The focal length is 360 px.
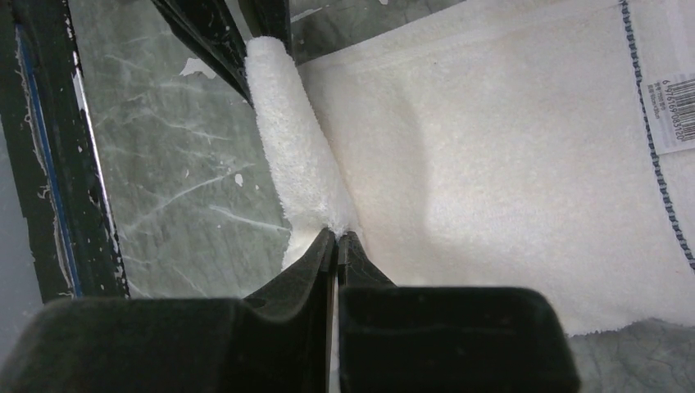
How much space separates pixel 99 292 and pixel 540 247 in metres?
0.34

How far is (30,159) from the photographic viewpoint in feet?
1.05

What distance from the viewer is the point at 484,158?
0.16 meters

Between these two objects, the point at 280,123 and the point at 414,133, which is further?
the point at 414,133

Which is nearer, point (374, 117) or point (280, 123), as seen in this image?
point (280, 123)

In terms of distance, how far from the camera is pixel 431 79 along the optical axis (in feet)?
0.55

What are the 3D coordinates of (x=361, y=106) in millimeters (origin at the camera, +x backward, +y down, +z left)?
(-182, -45, -4)

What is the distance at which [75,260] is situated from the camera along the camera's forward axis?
308 mm

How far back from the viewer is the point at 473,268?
0.538 ft

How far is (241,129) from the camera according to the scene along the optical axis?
235 mm

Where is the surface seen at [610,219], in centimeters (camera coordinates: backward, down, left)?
(-14.3, 1.0, -10.5)

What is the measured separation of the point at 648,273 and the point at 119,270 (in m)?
0.35

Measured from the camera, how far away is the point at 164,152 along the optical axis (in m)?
0.26

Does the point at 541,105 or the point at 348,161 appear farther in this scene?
the point at 348,161

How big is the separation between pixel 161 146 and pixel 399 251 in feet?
0.65

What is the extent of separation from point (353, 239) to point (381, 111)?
0.08 m

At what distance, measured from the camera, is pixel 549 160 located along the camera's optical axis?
0.504 ft

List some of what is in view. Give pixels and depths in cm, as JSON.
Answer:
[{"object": "barcode label", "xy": [676, 115], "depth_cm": 13.4}]
